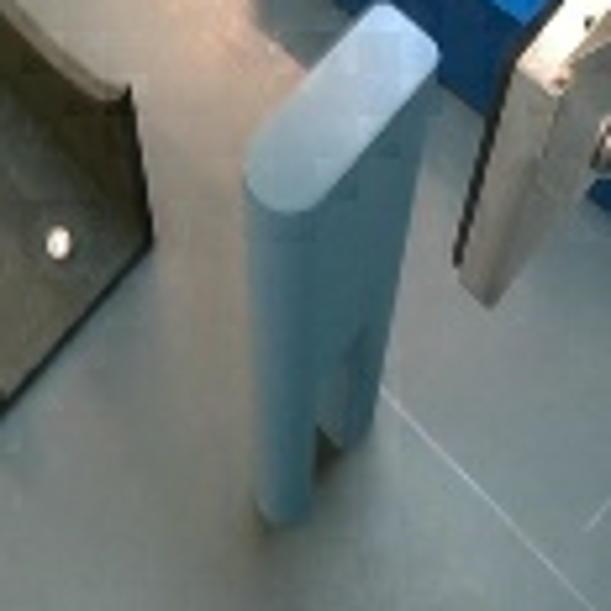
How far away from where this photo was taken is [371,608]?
0.956 feet

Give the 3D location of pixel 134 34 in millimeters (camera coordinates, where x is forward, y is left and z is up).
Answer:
(386, 83, 98)

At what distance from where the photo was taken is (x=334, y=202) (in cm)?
17.8

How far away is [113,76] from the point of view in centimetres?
37.6

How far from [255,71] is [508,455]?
17.1 centimetres

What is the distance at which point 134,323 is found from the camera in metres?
0.328

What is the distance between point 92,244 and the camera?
1.093 ft

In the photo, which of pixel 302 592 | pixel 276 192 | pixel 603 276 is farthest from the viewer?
pixel 603 276

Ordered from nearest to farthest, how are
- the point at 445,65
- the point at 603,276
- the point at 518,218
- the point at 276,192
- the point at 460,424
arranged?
the point at 518,218 → the point at 276,192 → the point at 460,424 → the point at 603,276 → the point at 445,65

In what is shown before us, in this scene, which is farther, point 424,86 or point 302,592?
point 302,592

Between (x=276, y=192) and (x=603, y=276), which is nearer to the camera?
(x=276, y=192)

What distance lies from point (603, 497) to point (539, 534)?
0.088 ft

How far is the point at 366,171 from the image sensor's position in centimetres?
18.4

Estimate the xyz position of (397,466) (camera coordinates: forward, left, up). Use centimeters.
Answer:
(31.1, -3.3, -4.4)

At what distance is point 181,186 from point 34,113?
6.9 cm

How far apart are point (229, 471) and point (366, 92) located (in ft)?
0.508

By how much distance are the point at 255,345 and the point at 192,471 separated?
10.2 cm

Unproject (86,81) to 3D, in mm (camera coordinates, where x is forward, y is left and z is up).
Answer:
(292, 80, 61)

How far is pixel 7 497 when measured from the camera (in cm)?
30.0

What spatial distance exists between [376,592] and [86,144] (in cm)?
16.8

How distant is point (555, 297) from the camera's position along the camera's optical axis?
0.340 m

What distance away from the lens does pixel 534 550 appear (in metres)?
0.301

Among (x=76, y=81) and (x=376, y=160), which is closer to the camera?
(x=376, y=160)
